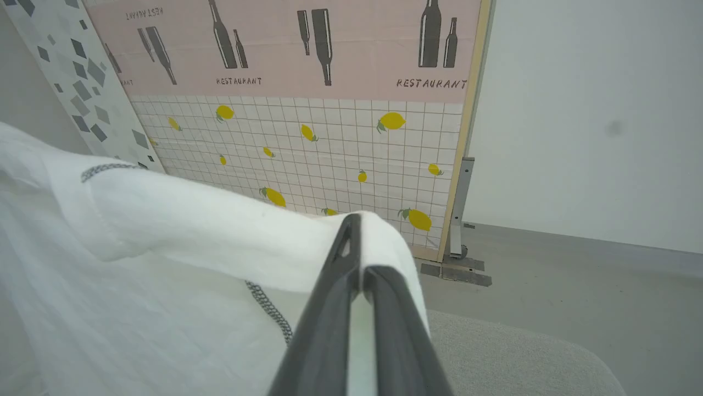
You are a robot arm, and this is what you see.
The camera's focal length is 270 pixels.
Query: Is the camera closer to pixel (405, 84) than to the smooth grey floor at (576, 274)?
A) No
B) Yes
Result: B
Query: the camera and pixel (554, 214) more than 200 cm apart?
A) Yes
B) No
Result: B
